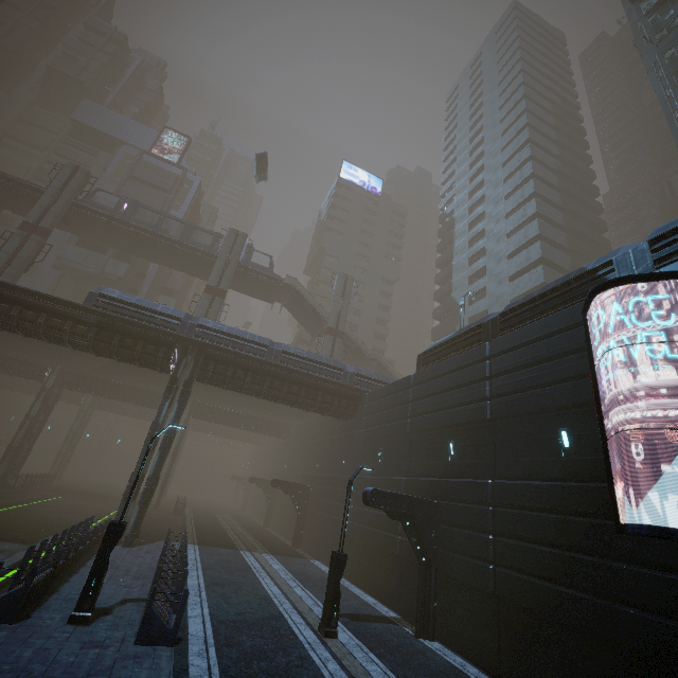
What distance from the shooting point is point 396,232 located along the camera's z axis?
71.2 meters

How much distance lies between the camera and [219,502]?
208ft

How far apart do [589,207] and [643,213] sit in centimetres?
2372

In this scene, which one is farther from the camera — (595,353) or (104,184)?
(104,184)

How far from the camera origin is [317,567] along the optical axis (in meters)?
22.6

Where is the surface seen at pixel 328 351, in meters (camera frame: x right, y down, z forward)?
(-1.15, 1.39, 38.75)

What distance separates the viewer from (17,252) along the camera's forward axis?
98.1 ft

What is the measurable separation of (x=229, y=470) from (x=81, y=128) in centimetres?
6794

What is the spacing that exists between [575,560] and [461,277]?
3879 centimetres

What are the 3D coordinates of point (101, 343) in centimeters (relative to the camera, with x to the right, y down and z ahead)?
(-1480, 30, 2109)

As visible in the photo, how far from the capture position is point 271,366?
24375 millimetres

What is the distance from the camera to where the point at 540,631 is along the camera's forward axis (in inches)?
395

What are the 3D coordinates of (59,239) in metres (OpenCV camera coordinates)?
(-37.05, -13.15, 45.00)

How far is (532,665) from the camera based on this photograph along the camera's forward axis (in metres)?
9.95

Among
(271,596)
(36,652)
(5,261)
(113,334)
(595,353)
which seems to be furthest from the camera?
(5,261)

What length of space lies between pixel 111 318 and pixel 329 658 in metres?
20.9

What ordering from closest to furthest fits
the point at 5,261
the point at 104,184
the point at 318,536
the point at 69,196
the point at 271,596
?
the point at 271,596 → the point at 318,536 → the point at 5,261 → the point at 69,196 → the point at 104,184

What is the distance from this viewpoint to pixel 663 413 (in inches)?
353

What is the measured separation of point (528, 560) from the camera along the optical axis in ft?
35.4

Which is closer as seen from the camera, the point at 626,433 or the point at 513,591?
the point at 626,433

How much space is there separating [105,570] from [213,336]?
49.5 feet

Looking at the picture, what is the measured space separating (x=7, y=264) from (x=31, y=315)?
15.1m

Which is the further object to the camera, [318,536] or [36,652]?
[318,536]
